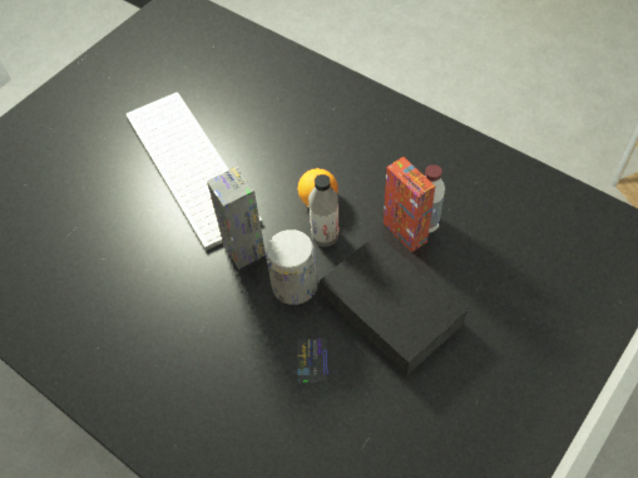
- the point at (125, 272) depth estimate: 1.46 m
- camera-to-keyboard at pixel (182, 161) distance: 1.60 m
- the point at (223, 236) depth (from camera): 1.43 m
